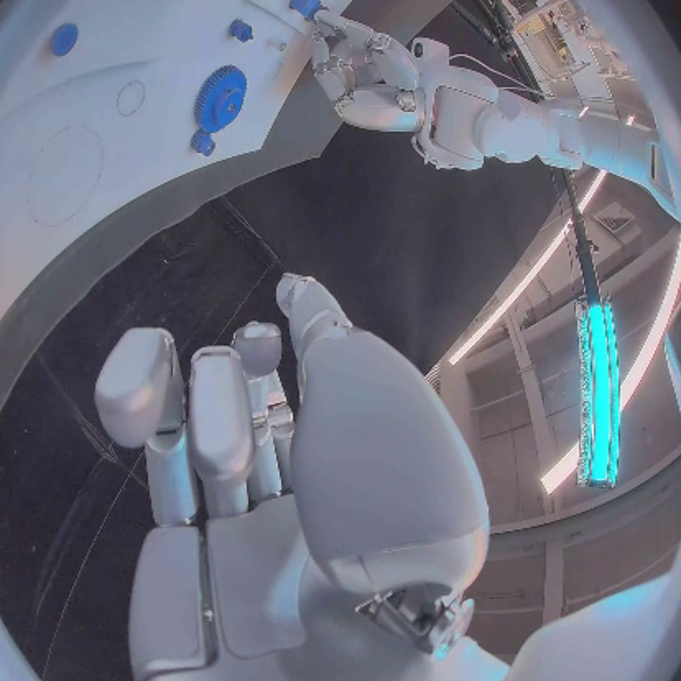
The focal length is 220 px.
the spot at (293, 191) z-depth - 0.86 metres
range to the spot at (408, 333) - 1.23 metres
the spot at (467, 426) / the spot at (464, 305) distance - 1.86 metres
